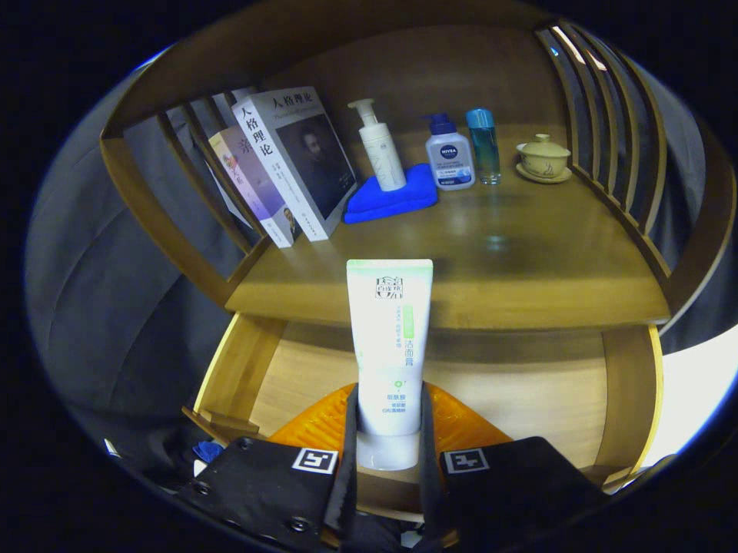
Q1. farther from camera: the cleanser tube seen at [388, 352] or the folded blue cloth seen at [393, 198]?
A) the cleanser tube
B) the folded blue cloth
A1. B)

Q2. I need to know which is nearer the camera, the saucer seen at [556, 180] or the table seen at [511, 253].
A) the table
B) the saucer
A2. A)

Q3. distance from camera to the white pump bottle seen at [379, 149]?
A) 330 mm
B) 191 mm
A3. A)

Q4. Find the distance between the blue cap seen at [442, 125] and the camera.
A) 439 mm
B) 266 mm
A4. B)

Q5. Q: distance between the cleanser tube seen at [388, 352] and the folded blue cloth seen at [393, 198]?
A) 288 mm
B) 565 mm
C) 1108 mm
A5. A)

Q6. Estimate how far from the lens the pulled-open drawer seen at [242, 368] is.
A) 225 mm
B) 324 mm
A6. B)

